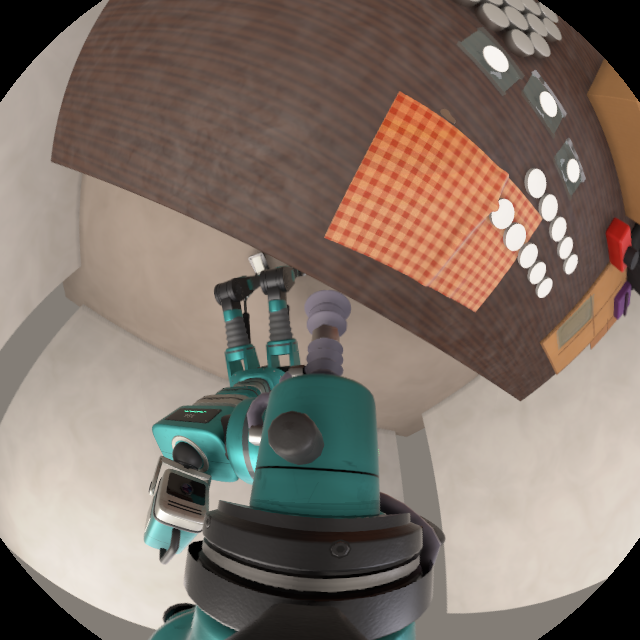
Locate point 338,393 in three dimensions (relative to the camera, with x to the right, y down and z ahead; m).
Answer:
(0.005, 0.022, 0.067)

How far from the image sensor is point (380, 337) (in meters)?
1.61

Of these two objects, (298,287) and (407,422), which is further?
(407,422)

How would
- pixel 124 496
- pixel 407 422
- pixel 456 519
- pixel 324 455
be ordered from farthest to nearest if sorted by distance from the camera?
pixel 407 422 > pixel 456 519 > pixel 124 496 > pixel 324 455

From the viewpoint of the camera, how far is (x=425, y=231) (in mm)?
405

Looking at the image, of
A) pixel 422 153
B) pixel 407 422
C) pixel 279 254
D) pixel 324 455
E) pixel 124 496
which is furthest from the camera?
pixel 407 422

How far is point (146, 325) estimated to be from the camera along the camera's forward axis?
5.267 feet

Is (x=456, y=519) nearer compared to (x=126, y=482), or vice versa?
(x=126, y=482)

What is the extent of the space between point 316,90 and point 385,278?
0.40m

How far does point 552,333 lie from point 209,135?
1156mm

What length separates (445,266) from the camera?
1.473ft

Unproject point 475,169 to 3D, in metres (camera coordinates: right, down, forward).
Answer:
(0.296, -0.287, 0.309)

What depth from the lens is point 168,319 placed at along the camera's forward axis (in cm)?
155.4

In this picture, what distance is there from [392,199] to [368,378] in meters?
1.73

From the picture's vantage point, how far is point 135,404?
4.416 feet

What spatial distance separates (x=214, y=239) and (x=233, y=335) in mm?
659

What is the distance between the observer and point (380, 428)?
2600 mm

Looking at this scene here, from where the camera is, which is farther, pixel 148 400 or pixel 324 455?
pixel 148 400

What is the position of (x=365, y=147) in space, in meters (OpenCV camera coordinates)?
(0.077, -0.291, 0.314)

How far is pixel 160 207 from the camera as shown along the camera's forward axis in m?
1.01

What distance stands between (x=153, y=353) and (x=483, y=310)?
230.9cm

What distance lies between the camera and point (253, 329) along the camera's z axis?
1.59m

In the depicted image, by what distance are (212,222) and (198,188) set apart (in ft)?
0.25
